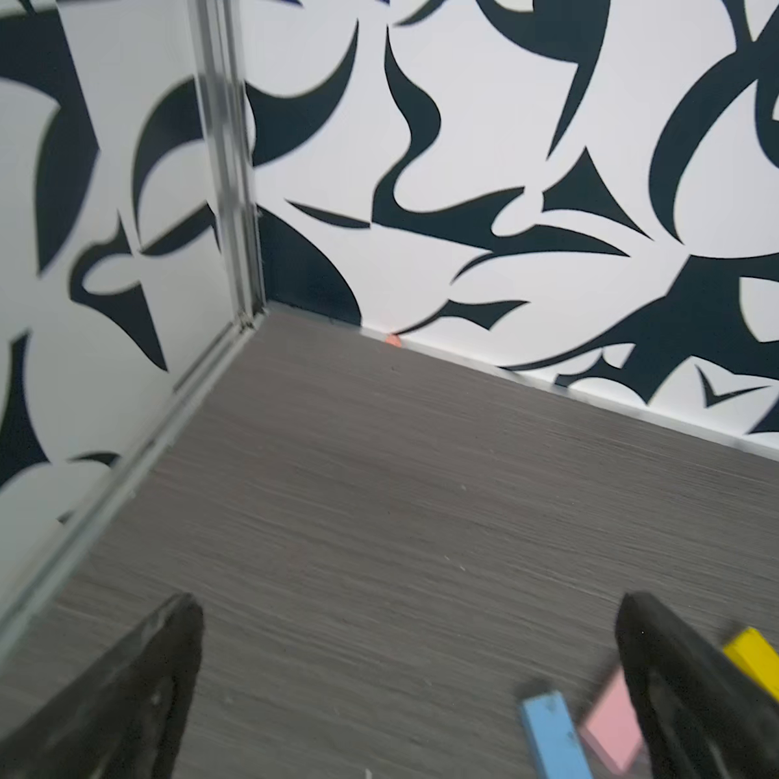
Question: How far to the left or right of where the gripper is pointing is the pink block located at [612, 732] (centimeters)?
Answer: right: 14.0

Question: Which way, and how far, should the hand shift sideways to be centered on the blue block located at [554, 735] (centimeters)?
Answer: right: 10.0

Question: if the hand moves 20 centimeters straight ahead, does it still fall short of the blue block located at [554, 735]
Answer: No

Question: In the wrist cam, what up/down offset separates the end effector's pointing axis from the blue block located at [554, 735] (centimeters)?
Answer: down: 23.8

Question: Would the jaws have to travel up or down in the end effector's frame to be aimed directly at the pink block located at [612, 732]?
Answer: down

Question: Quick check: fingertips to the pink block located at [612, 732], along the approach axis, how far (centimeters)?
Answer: 9.5

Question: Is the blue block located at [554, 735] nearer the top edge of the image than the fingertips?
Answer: No

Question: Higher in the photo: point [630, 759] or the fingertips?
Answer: The fingertips

